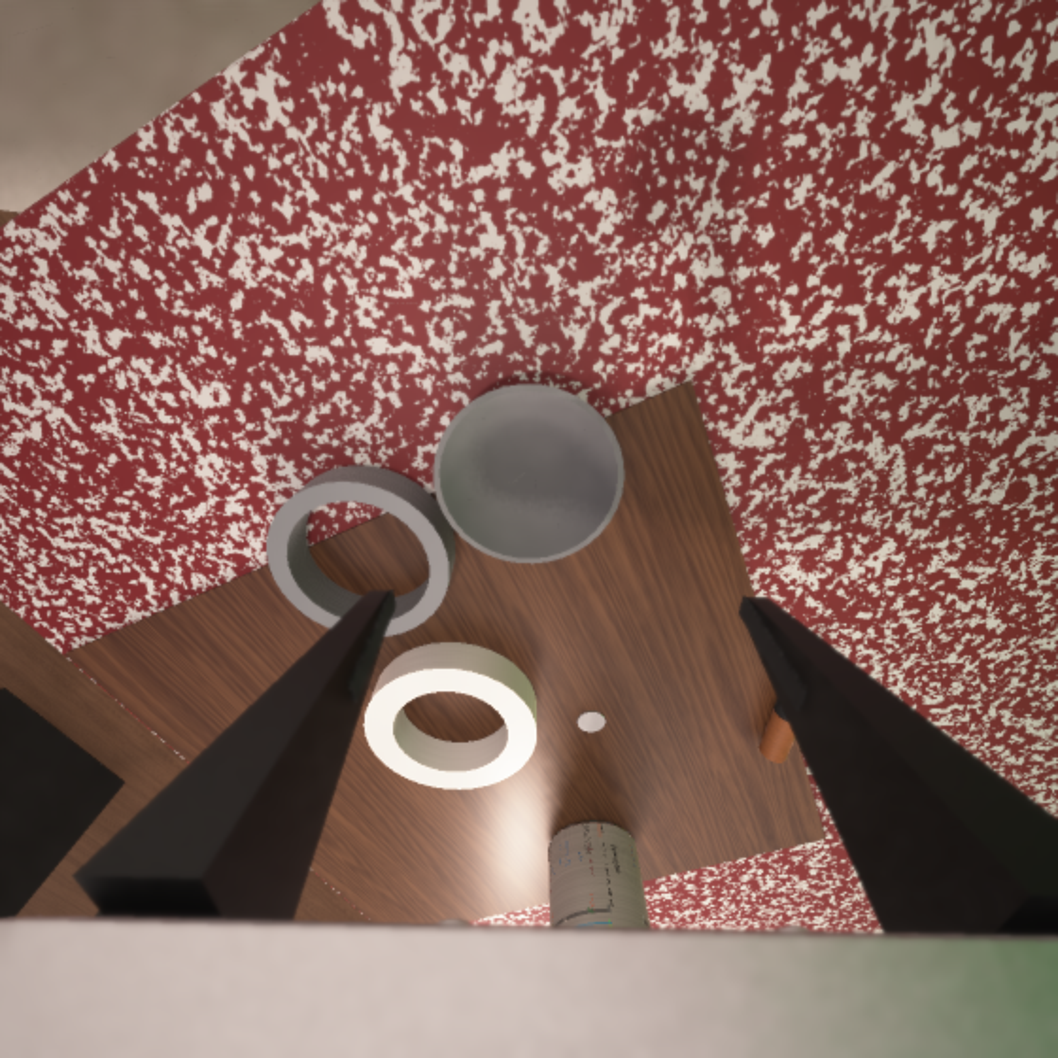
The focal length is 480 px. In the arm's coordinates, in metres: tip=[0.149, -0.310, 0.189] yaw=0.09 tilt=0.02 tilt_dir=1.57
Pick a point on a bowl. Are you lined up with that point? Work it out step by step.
Bowl: pixel (528, 473)
Where the gripper would land: (551, 445)
Error right in the image: about -0.011 m
Error up in the image: about -0.015 m
Image right, in the arm's axes = (cos(yaw), sin(yaw)) = (cos(0.09), sin(0.09)) = (0.996, 0.090)
Image up, in the arm's axes = (-sin(yaw), cos(yaw)) = (-0.090, 0.996)
Move = error right * image right + error up * image up = -0.011 * (0.996, 0.090) + (-0.015) * (-0.090, 0.996) = (-0.010, -0.016) m
Goal = tip + move = (0.149, -0.310) + (-0.010, -0.016) = (0.139, -0.326) m
Length of the move = sqrt((-0.010)^2 + (-0.016)^2) = 0.019 m
Lined up (within 0.02 m)? 0.019 < 0.02, so yes
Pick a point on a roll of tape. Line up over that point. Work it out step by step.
Roll of tape: pixel (384, 494)
Where the gripper would land: (551, 445)
Error right in the image: about -0.083 m
Error up in the image: about -0.020 m
Image right, in the arm's axes = (cos(yaw), sin(yaw)) = (cos(0.09), sin(0.09)) = (0.996, 0.090)
Image up, in the arm's axes = (-sin(yaw), cos(yaw)) = (-0.090, 0.996)
Move = error right * image right + error up * image up = -0.083 * (0.996, 0.090) + (-0.020) * (-0.090, 0.996) = (-0.081, -0.027) m
Goal = tip + move = (0.149, -0.310) + (-0.081, -0.027) = (0.068, -0.337) m
Length of the move = sqrt((-0.081)^2 + (-0.027)^2) = 0.085 m
Lined up before the move (within 0.02 m)? 0.085 >= 0.02, so no
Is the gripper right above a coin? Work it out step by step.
Coin: pixel (592, 720)
Where the gripper would land: (551, 445)
Error right in the image: about 0.035 m
Error up in the image: about -0.201 m
Image right, in the arm's axes = (cos(yaw), sin(yaw)) = (cos(0.09), sin(0.09)) = (0.996, 0.090)
Image up, in the arm's axes = (-sin(yaw), cos(yaw)) = (-0.090, 0.996)
Move = error right * image right + error up * image up = 0.035 * (0.996, 0.090) + (-0.201) * (-0.090, 0.996) = (0.053, -0.197) m
Goal = tip + move = (0.149, -0.310) + (0.053, -0.197) = (0.202, -0.507) m
Length of the move = sqrt(0.053^2 + (-0.197)^2) = 0.204 m
Lined up (within 0.02 m)? 0.204 >= 0.02, so no
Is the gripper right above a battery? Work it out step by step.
Battery: pixel (777, 737)
Where the gripper would land: (551, 445)
Error right in the image: about 0.160 m
Error up in the image: about -0.199 m
Image right, in the arm's axes = (cos(yaw), sin(yaw)) = (cos(0.09), sin(0.09)) = (0.996, 0.090)
Image up, in the arm's axes = (-sin(yaw), cos(yaw)) = (-0.090, 0.996)
Move = error right * image right + error up * image up = 0.160 * (0.996, 0.090) + (-0.199) * (-0.090, 0.996) = (0.177, -0.184) m
Goal = tip + move = (0.149, -0.310) + (0.177, -0.184) = (0.326, -0.494) m
Length of the move = sqrt(0.177^2 + (-0.184)^2) = 0.255 m
Lined up (within 0.02 m)? 0.255 >= 0.02, so no
